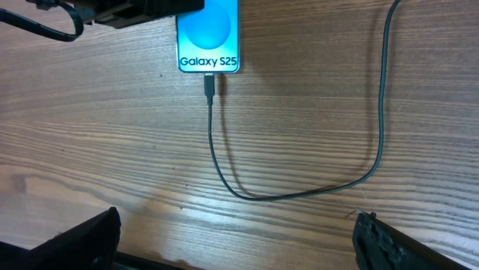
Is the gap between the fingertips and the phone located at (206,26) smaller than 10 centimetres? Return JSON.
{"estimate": false}
